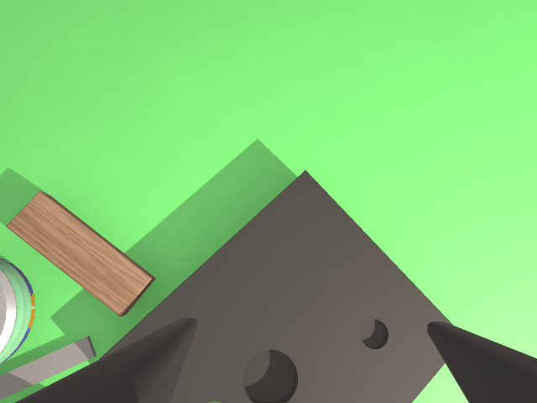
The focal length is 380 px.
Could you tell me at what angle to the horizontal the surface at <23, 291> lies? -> ~90 degrees
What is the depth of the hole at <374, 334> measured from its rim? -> ~0.7cm
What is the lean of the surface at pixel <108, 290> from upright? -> ~90 degrees
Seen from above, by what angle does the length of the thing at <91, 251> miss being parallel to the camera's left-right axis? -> ~37 degrees
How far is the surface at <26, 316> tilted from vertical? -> ~0 degrees
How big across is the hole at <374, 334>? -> ~2.2cm
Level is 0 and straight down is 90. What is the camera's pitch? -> ~78 degrees
